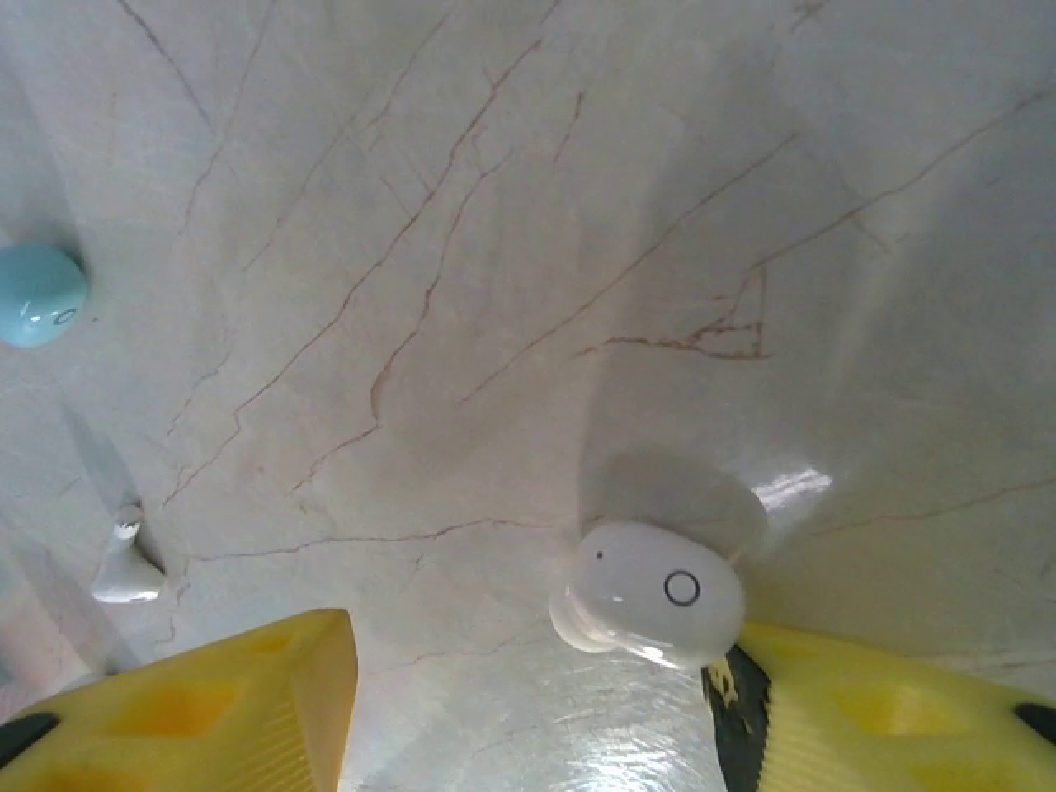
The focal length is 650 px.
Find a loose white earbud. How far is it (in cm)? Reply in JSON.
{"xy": [652, 594], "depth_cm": 7.8}
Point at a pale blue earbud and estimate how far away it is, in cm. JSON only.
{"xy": [37, 294], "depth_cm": 10.9}
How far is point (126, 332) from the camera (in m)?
0.121
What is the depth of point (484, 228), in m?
0.075
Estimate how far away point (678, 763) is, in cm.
11.0
